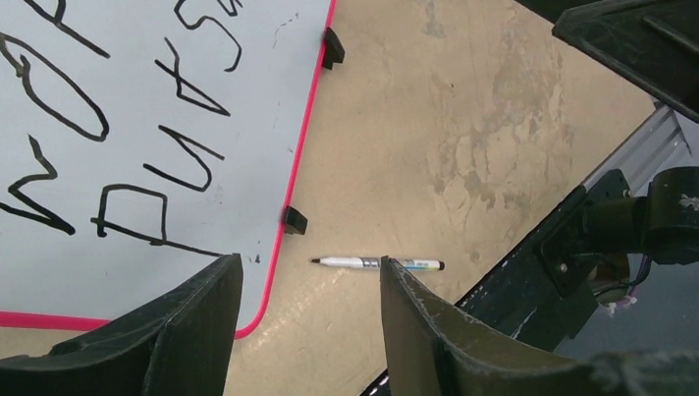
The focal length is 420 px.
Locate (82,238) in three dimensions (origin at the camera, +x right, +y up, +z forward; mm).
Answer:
(-120, -18, 183)

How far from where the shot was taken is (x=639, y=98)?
25.10 inches

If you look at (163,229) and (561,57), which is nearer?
(163,229)

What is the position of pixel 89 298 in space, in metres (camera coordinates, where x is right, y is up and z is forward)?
(-0.120, -0.046, 0.188)

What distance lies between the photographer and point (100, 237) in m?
0.191

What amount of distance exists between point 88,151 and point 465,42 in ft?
1.338

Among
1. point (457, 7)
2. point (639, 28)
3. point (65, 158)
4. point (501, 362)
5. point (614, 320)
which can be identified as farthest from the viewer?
point (614, 320)

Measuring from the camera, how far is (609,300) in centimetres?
52.0

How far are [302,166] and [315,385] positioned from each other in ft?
0.583

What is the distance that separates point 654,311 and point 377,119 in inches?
18.41

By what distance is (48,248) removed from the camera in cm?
17.1

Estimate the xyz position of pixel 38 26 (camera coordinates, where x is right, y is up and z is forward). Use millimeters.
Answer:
(-127, 70, 164)

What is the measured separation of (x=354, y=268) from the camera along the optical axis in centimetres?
36.7

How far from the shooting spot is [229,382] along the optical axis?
0.996 feet

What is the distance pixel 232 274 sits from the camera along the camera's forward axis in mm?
124

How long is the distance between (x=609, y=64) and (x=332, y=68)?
22.8 centimetres

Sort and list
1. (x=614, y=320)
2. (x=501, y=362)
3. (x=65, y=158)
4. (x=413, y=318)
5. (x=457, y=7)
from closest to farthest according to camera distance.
(x=501, y=362) → (x=413, y=318) → (x=65, y=158) → (x=457, y=7) → (x=614, y=320)

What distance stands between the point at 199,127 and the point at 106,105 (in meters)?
0.055

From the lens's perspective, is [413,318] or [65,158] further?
[65,158]

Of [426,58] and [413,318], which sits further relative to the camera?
[426,58]

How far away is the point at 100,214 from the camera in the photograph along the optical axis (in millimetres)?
190

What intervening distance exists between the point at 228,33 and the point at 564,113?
17.82 inches

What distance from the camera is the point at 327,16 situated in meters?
0.347
